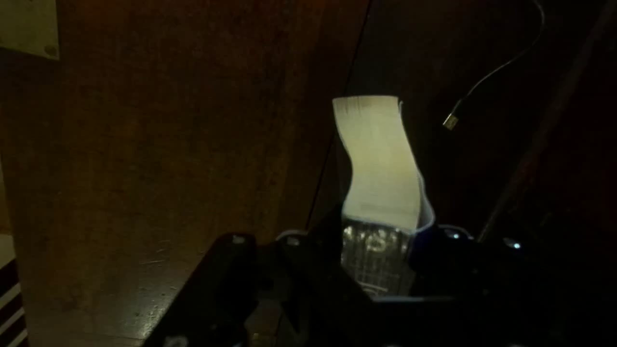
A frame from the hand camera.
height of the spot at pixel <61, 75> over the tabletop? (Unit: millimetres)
0
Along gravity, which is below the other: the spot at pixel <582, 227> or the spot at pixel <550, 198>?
spot at pixel <550, 198>
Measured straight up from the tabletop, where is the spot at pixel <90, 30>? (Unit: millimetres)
0
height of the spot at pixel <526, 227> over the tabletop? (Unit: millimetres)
35
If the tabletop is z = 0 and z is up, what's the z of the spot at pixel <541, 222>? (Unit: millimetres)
45
